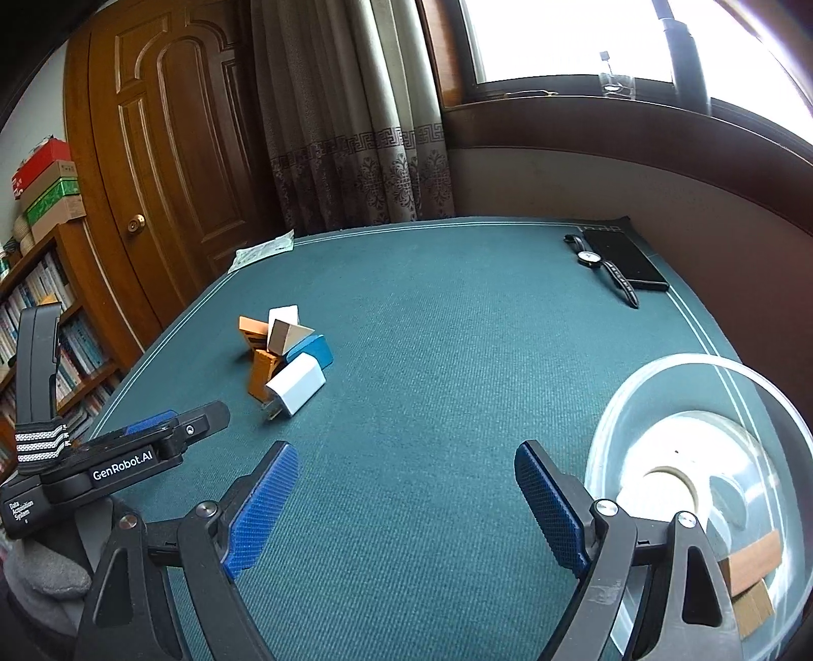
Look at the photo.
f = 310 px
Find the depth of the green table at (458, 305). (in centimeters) I'd say 31.2 centimeters.
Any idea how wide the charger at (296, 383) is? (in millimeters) Just about 32 millimeters.
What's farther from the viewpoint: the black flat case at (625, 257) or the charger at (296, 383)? It's the black flat case.
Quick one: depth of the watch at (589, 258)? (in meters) It's roughly 0.334 meters from the lens.
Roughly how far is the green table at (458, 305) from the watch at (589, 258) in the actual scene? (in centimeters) ~19.4 centimeters
